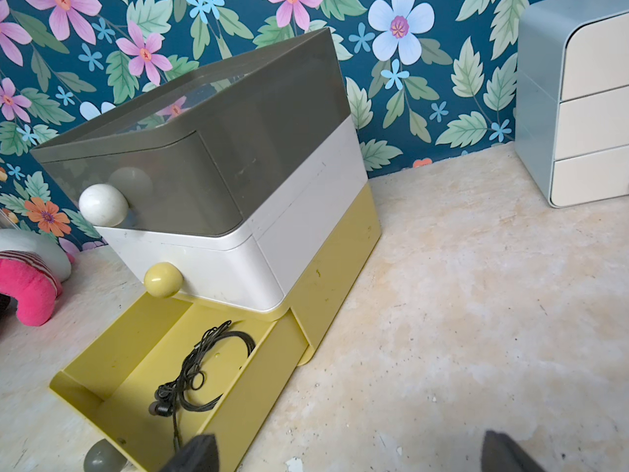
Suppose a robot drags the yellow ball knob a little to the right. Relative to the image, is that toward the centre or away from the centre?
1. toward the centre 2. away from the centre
1.
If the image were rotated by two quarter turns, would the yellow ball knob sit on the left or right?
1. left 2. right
2.
